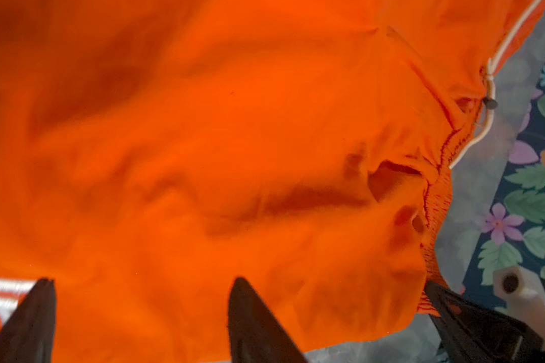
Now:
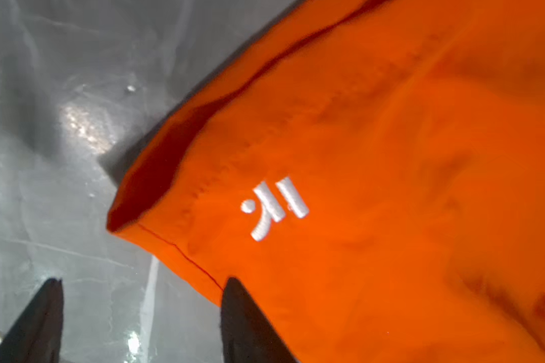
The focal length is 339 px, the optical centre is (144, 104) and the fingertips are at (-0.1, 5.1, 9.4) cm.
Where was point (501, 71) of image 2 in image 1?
[83, 97]
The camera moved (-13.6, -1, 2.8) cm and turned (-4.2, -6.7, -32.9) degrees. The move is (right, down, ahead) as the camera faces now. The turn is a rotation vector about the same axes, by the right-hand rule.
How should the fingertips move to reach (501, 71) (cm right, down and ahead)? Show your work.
Same point in image 1: (83, 97)
Lens distortion: small
Corrected for the turn = (83, 97) rotated by (4.2, 6.7, 32.9) degrees = (141, 53)
Shift in x = 141 − 501 = -360 px
Pixels from centre = 141 − 144 = -3 px
Depth = (focal length × move right − pixels from centre × move ahead) / shift = (339 × (-13.6) − (-3) × 2.8) / (-360) = (-4610.4 − (-8.4)) / (-360) = -4602 / (-360) = 12.8 cm
Right of the camera = (x − centre x) × depth / focal length = (501 − 144) × 12.8 / 339 = 13.5 cm
Down from the camera = (y − centre y) × depth / focal length = (71 − 104) × 12.8 / 339 = -1.2 cm
From the fingertips = (right, down, depth) − fingertips = (13.5, -1.2, 12.8) − (-0.1, 5.1, 9.4) = (13.6, -6.3, 3.4) cm
Between the fingers? no
